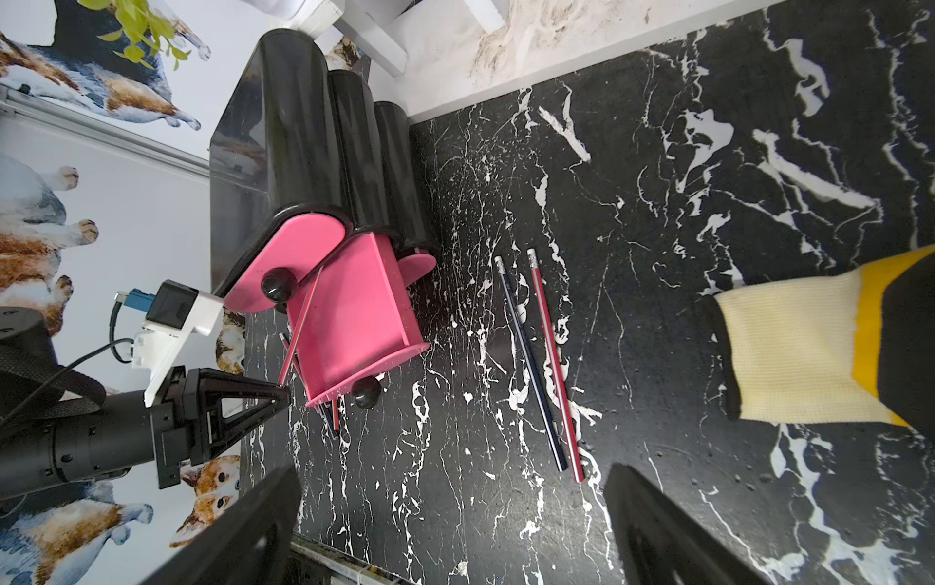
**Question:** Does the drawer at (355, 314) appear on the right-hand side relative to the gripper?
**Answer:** no

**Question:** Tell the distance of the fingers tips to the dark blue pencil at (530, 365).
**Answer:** 8.4 in

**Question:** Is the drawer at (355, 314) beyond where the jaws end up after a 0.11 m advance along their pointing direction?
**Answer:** yes

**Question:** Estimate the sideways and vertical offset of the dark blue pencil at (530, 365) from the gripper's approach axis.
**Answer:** right 2.7 in and down 3.8 in

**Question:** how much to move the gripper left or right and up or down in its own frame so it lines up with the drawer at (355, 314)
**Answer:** left 4.3 in and down 3.4 in

